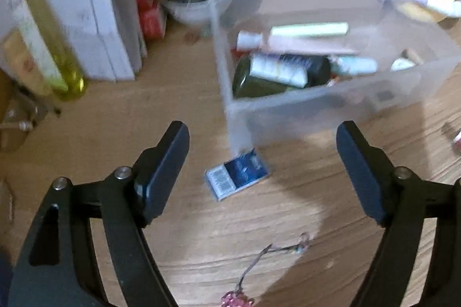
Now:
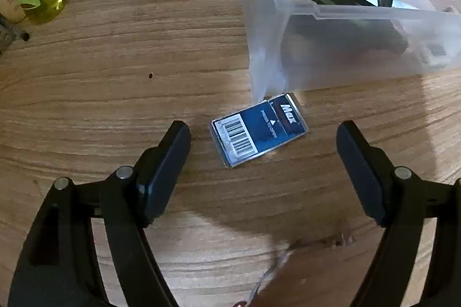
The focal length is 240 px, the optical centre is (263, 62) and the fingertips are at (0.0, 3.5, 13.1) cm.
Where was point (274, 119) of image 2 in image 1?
[246, 168]
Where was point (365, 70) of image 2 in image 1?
[318, 124]
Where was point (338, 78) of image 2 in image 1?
[292, 134]
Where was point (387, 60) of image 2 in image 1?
[336, 114]
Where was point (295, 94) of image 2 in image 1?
[261, 149]
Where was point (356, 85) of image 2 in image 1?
[311, 136]
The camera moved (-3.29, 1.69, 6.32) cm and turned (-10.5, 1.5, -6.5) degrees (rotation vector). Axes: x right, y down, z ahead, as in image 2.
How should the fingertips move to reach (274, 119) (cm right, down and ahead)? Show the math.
In image 1: (246, 168)
Lens distortion: small
Without the rotation = (246, 168) rotated by (10.5, -1.5, 6.5) degrees = (232, 116)
Parallax in x = 232 − 274 = -42 px
Pixels from centre = 232 − 263 = -31 px
Depth = (focal length × move right − pixels from centre × move ahead) ÷ parallax = (240 × (-3.29) − (-31) × 6.32) ÷ (-42) = (-789.6 − (-195.92)) ÷ (-42) = -593.68 ÷ (-42) = 14.1 cm
Right of the camera = (x − centre x) × depth ÷ focal length = (274 − 263) × 14.1 ÷ 240 = 0.6 cm
Down from the camera = (y − centre y) × depth ÷ focal length = (119 − 62) × 14.1 ÷ 240 = 3.3 cm
From the fingertips = (right, down, depth) − fingertips = (0.6, 3.3, 14.1) − (0.0, 3.5, 13.1) = (0.6, -0.2, 1.0) cm
Would closing now pinch that exact spot? maybe
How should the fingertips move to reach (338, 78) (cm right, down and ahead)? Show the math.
In image 1: (292, 134)
Lens distortion: small
Without the rotation = (292, 134) rotated by (10.5, -1.5, 6.5) degrees = (279, 90)
Parallax in x = 279 − 338 = -59 px
Pixels from centre = 279 − 263 = 16 px
Depth = (focal length × move right − pixels from centre × move ahead) ÷ parallax = (240 × (-3.29) − 16 × 6.32) ÷ (-59) = (-789.6 − 101.12) ÷ (-59) = -890.72 ÷ (-59) = 15.1 cm
Right of the camera ≈ 4.9 cm
Down from the camera ≈ 1.0 cm
From the fingertips = (right, down, depth) − fingertips = (4.9, 1.0, 15.1) − (0.0, 3.5, 13.1) = (4.9, -2.5, 2.0) cm
Would closing now pinch that exact spot? no
